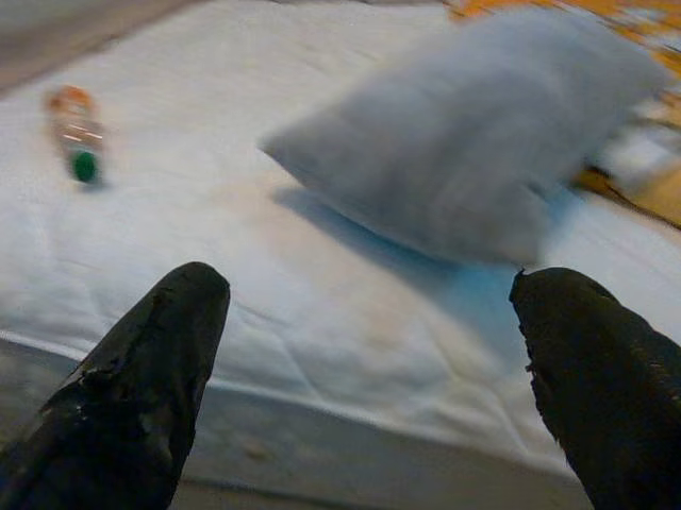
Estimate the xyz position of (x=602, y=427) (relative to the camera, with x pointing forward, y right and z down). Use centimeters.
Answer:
(7.0, 4.3, 2.8)

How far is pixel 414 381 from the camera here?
14.10 inches

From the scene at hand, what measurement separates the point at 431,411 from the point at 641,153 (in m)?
0.334

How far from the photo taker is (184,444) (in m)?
0.073

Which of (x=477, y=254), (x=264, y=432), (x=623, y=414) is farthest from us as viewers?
(x=264, y=432)

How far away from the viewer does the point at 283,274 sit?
15.18 inches

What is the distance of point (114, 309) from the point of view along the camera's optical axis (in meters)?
0.380

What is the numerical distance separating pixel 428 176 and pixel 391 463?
280 millimetres

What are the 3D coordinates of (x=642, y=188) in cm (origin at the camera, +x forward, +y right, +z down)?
(42.8, 30.1, -6.6)

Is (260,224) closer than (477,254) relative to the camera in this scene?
No

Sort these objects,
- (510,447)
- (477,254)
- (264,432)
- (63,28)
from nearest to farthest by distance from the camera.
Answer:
1. (477,254)
2. (510,447)
3. (264,432)
4. (63,28)

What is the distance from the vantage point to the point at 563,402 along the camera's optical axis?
3.18 inches

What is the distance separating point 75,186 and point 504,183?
434mm

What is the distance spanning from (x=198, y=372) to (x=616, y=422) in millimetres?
70

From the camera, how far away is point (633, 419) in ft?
0.210

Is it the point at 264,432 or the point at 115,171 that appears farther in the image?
the point at 115,171

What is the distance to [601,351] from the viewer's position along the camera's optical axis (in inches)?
2.81

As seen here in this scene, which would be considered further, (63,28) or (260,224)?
(63,28)

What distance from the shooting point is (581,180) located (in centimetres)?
47.1

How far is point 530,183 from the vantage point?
29.4 cm

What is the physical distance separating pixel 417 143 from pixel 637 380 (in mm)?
270

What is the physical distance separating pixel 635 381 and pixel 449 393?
311 millimetres

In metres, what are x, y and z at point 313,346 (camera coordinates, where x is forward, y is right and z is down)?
(0.364, -0.020, 0.077)
